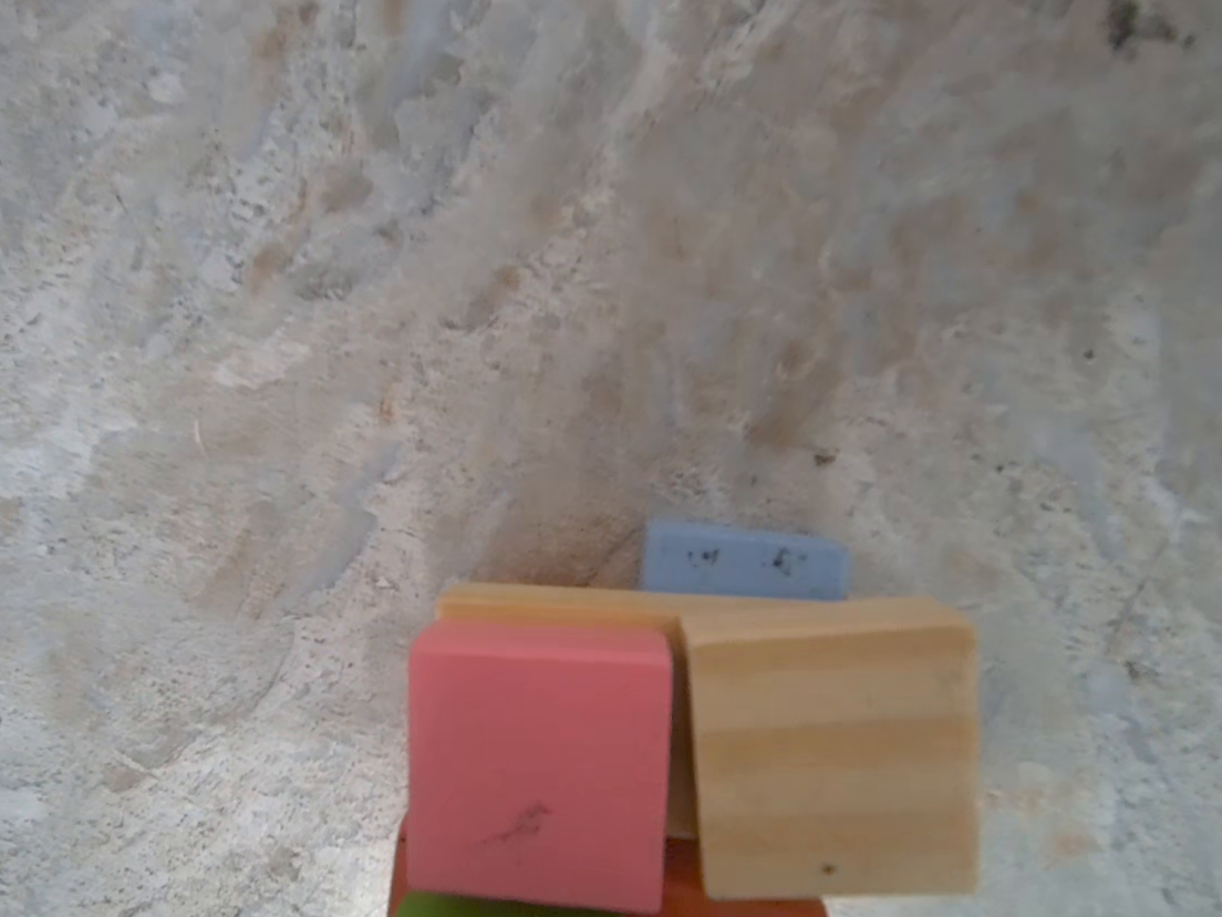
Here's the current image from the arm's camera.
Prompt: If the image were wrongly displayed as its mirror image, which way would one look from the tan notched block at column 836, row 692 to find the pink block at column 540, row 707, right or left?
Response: right

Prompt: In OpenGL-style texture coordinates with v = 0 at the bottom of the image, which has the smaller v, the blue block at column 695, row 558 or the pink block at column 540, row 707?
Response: the pink block

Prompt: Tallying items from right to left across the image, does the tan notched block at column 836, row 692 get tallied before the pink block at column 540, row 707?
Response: yes

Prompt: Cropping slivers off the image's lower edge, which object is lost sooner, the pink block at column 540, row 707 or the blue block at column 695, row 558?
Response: the pink block

